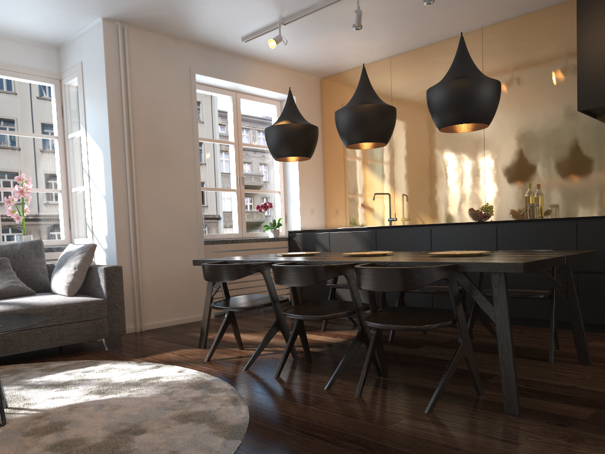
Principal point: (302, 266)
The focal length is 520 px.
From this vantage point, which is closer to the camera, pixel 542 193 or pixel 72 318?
pixel 72 318

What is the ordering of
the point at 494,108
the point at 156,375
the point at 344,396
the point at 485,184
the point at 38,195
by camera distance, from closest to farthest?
the point at 344,396 → the point at 494,108 → the point at 156,375 → the point at 485,184 → the point at 38,195

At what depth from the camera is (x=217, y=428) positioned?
7.44ft

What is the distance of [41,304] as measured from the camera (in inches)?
146

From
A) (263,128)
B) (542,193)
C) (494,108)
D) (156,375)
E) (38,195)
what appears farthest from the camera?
(263,128)

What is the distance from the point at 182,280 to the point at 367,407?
10.2 ft

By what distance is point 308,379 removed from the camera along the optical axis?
303 cm

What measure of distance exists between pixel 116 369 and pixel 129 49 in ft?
9.76

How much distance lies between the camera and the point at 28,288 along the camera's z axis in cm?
410

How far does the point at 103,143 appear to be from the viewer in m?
4.71

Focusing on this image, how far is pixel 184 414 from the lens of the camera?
8.19ft

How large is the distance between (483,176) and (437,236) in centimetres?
91

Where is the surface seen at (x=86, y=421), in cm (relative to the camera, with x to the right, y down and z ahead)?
(-100, 72, 243)

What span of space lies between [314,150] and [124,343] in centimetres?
219

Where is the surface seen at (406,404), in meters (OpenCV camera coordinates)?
(0.50, 0.67, 2.53)

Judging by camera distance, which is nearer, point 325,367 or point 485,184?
point 325,367

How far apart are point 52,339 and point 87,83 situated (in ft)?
8.16

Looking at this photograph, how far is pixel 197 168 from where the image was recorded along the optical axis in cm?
528

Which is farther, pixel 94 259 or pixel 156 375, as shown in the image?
pixel 94 259

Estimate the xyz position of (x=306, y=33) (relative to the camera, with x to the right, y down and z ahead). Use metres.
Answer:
(0.04, -2.27, 5.10)

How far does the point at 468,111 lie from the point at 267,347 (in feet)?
7.08

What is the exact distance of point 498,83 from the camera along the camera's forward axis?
9.39 feet

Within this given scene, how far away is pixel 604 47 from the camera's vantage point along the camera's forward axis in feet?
13.1
